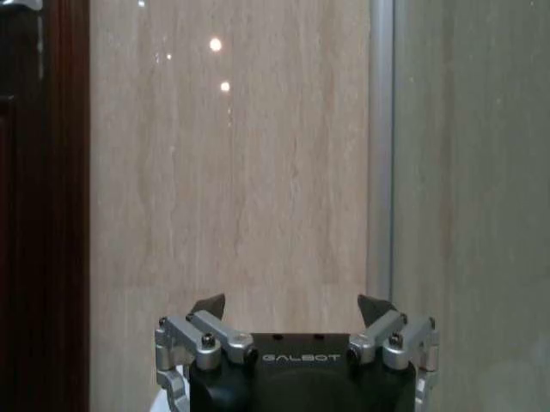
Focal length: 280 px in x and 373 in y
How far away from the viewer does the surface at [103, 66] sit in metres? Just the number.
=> 0.524
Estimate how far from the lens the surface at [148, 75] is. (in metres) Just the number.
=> 0.532
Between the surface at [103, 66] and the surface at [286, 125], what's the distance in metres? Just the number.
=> 0.356
